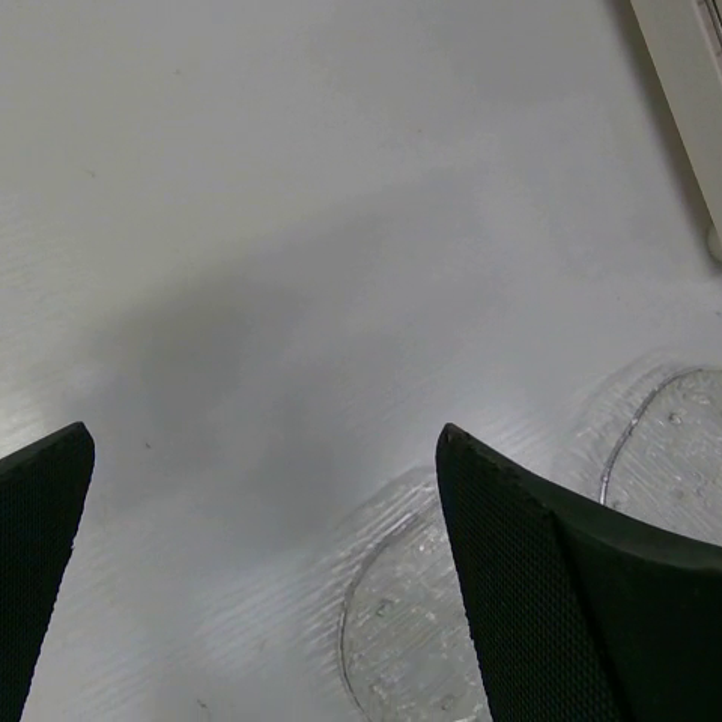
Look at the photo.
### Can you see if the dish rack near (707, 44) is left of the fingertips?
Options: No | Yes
No

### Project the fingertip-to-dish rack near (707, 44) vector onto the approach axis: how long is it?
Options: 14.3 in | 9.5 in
9.5 in

